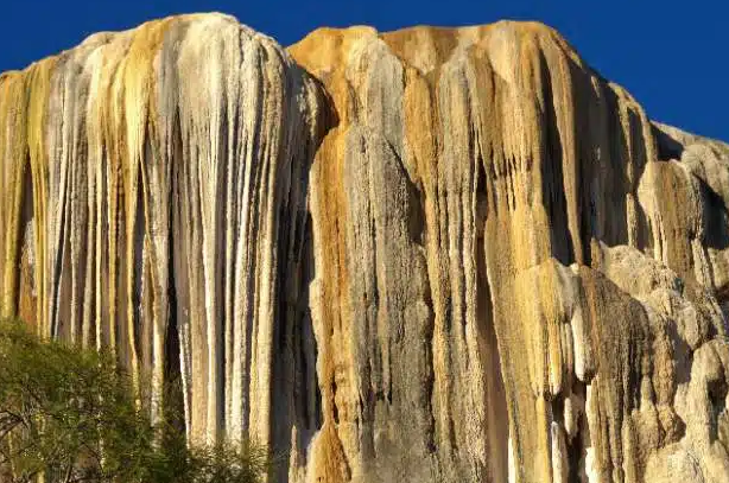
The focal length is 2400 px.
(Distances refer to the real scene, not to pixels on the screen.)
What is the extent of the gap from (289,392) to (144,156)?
15.3 ft

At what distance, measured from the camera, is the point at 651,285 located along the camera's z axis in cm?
4077

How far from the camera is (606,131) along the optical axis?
4295 cm

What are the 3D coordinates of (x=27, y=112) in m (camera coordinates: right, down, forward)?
(-5.70, -2.19, 41.04)

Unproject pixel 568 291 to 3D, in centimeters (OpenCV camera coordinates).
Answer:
(333, 81, 3922)

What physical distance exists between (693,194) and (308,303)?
28.1 ft

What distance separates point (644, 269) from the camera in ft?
135

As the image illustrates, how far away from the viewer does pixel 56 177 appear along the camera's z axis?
132ft

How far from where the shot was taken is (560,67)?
4204 cm

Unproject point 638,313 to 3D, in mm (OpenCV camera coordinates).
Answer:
(4536, 1198, 39735)

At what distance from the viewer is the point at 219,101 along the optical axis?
130 feet

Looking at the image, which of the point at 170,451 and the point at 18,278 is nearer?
the point at 170,451

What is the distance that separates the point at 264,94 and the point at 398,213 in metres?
2.97

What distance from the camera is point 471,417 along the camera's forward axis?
126 feet

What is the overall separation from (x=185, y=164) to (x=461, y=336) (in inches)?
208

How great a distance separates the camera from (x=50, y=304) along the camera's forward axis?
39165 mm

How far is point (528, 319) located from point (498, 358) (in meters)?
0.83

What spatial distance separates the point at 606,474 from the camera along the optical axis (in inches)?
1499

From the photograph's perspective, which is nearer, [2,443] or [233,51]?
[2,443]

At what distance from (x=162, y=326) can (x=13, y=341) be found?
4.10 m
